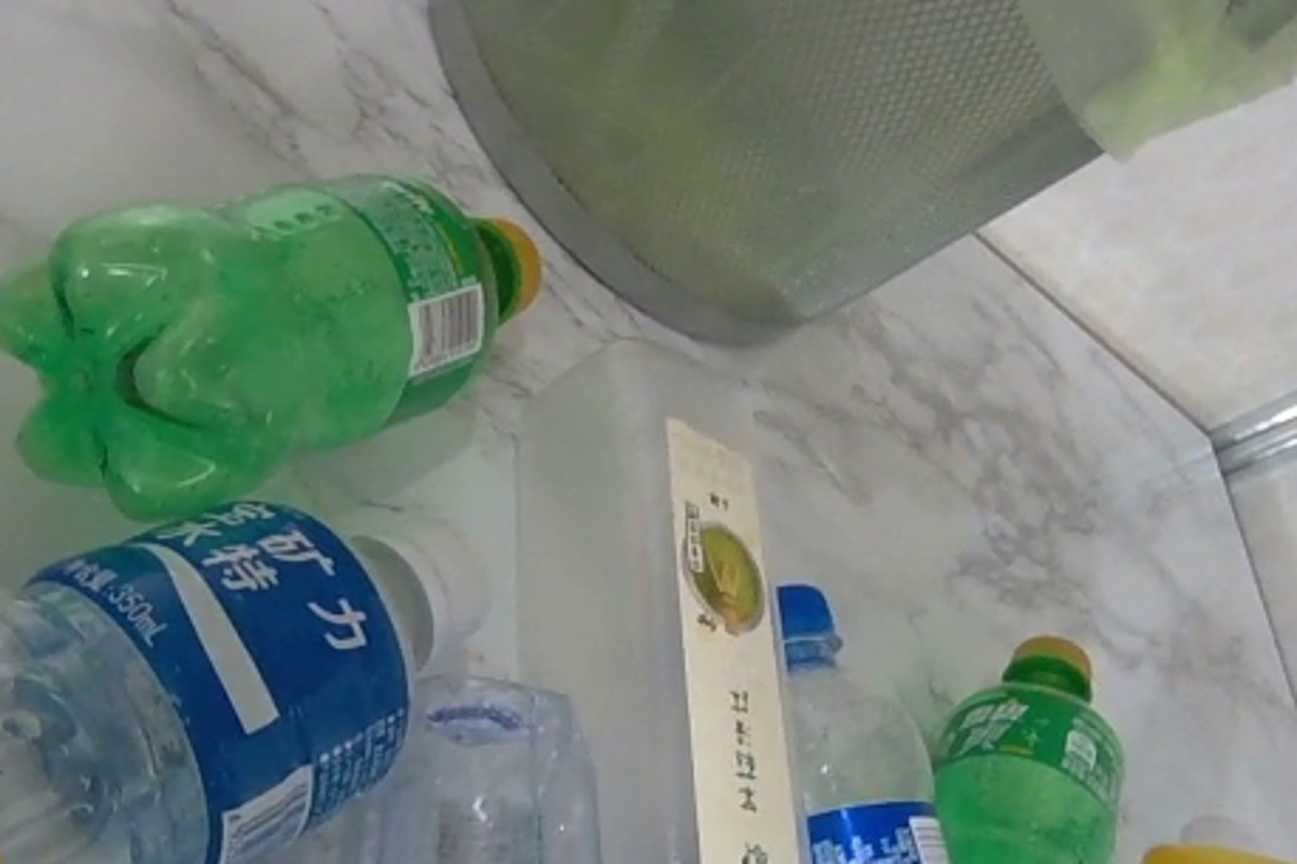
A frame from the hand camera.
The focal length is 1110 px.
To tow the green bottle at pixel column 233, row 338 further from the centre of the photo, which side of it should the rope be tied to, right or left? left
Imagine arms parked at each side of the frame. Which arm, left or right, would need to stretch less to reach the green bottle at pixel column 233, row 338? left
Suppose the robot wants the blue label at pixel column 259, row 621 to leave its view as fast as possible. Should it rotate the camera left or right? right
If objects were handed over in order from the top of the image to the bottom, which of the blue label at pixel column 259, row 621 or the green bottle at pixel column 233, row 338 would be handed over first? the green bottle
